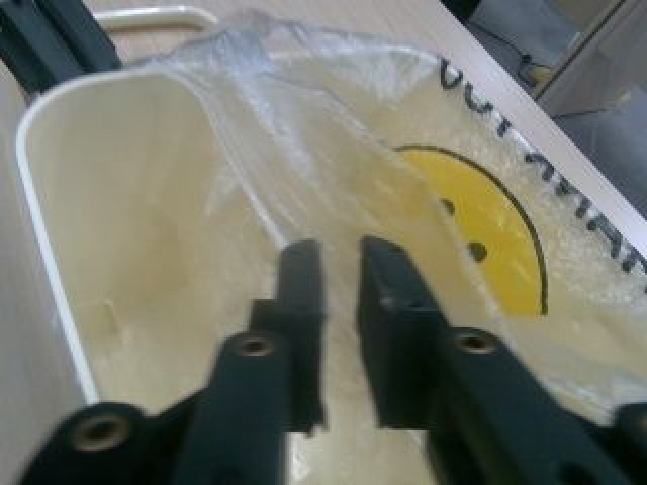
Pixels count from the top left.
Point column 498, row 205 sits 17.2 centimeters from the camera.
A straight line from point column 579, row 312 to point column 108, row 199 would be 17.1 centimeters long.
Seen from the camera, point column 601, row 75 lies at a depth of 162.8 centimeters.
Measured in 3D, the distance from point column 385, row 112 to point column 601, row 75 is 182.6 centimeters.
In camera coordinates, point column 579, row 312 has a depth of 15.2 centimeters.
